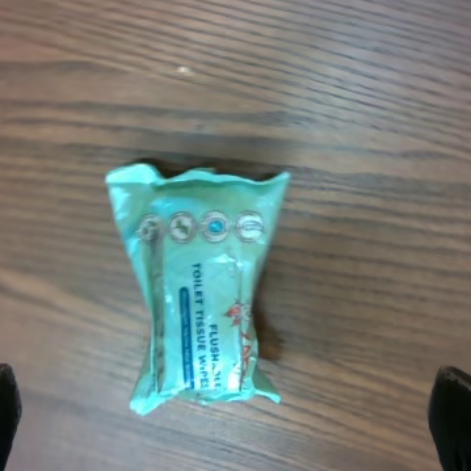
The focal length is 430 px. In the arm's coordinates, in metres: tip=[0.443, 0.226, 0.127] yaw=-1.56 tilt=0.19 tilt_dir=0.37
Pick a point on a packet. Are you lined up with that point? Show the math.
Packet: at (197, 217)
Spot straight below the gripper: (238, 259)
Offset right in the picture ~ -0.018 m
Offset up in the picture ~ 0.018 m
Picture right, in the arm's axes = (cos(yaw), sin(yaw)) = (cos(-1.56), sin(-1.56)) = (0.011, -1.000)
Picture up, in the arm's axes = (-sin(yaw), cos(yaw)) = (1.000, 0.011)
Move = offset right * picture right + offset up * picture up = -0.018 * (0.011, -1.000) + 0.018 * (1.000, 0.011) = (0.018, 0.018) m
Goal = tip + move = (0.443, 0.226) + (0.018, 0.018) = (0.461, 0.244) m
Length of the move = sqrt(0.018**2 + 0.018**2) = 0.025 m
Lined up (within 0.02 m)? 0.025 >= 0.02, so no
